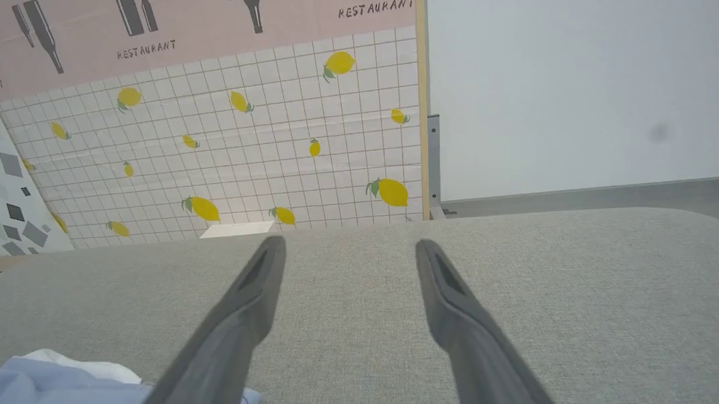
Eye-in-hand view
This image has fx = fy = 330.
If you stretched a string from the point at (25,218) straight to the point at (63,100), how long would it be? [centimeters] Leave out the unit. 49.2
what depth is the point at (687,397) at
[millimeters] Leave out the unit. 194
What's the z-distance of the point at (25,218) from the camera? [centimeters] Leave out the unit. 100.3
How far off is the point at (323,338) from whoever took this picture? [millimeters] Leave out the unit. 258
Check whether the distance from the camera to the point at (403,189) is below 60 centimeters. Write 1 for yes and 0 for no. 0
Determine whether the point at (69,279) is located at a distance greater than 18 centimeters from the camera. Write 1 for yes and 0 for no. 1
